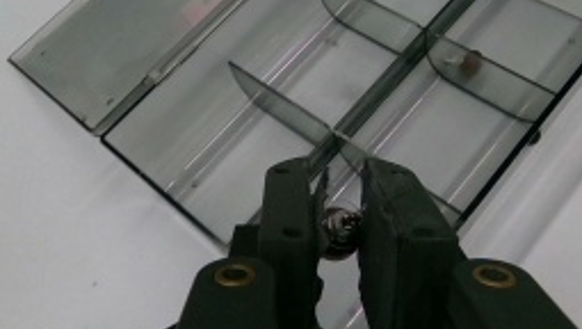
Operator: The box at (411,69) — depth? (Unit: millimeters) Just the number.
Robot: 219
Operator: Depth reading at pixel (220,133)? (Unit: millimeters) Just the number.
Robot: 232
Operator: Which of pixel (181,19) or pixel (439,291) is the shorter distance from the camera?
Robot: pixel (439,291)
Operator: Camera-to-pixel (512,65) range? (Unit: millimeters) Just the number.
Robot: 219
Operator: I'm trying to figure out if pixel (156,250) or pixel (124,26) is closer to the camera. Which?
Robot: pixel (156,250)
Operator: From the camera, how far is pixel (17,30)? (Unit: millimeters) Just the number.
Robot: 294
